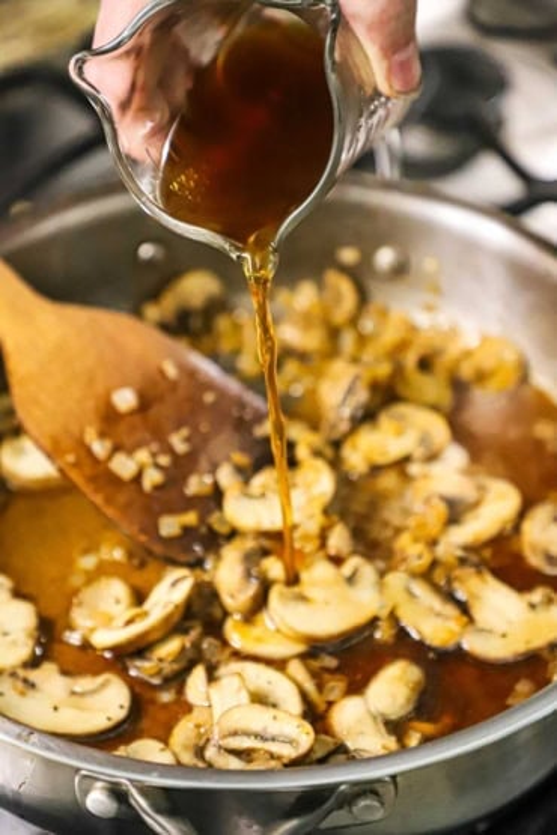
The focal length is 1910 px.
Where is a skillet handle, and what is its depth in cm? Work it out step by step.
Location: (304, 823)
Opposite edges: (79, 799), (392, 808)
Size in pixels = √((392 − 79)² + (808 − 799)²) = 313 px
True size ≈ 8.7 cm
Depth = focal length × true size ÷ size in pixels = 1910 × 8.7 ÷ 313 = 53.1 cm
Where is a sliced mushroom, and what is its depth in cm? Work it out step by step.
Location: (327, 601)
Opposite edges: (271, 619), (378, 582)
Size in pixels = √((378 − 271)² + (619 − 582)²) = 113 px
True size ≈ 3.7 cm
Depth = focal length × true size ÷ size in pixels = 1910 × 3.7 ÷ 113 = 62.5 cm
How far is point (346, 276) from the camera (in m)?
0.761
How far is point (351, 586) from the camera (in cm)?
63.5
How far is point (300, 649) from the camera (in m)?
0.622
